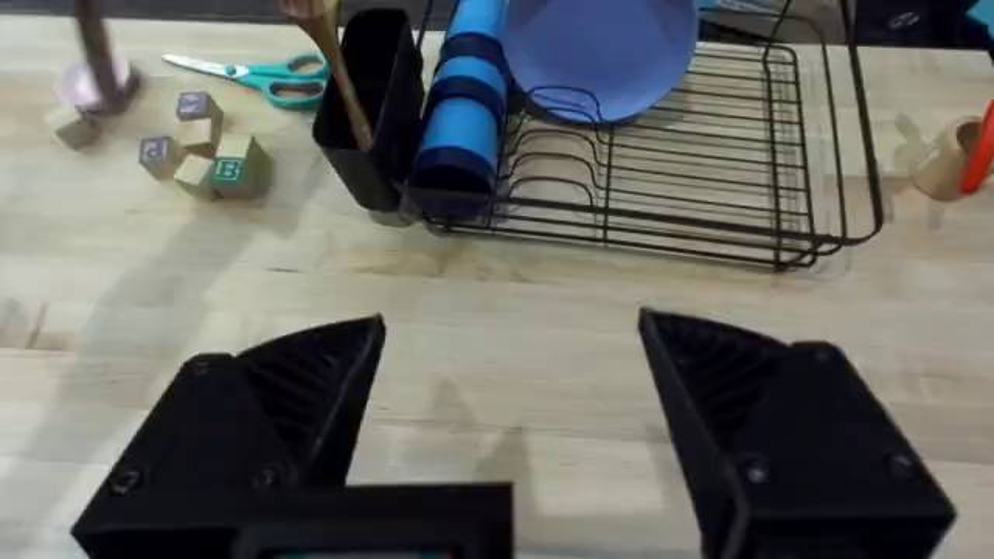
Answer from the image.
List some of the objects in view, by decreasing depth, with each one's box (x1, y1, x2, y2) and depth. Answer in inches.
teal scissors: [163, 53, 329, 110], 24.7 in
black wire dish rack: [416, 0, 884, 272], 23.2 in
wooden alphabet block: [45, 106, 101, 149], 23.2 in
wooden alphabet block: [176, 92, 224, 127], 23.2 in
wooden alphabet block: [179, 118, 221, 158], 22.5 in
wooden alphabet block: [140, 137, 186, 180], 22.1 in
wooden alphabet block: [211, 134, 270, 199], 22.0 in
blue plate: [505, 0, 699, 123], 22.0 in
wooden alphabet block: [174, 154, 217, 200], 21.8 in
black utensil holder: [312, 9, 426, 213], 21.4 in
masking tape roll: [910, 116, 982, 202], 21.4 in
blue cup: [426, 56, 508, 127], 20.5 in
blue cup: [408, 98, 500, 219], 20.0 in

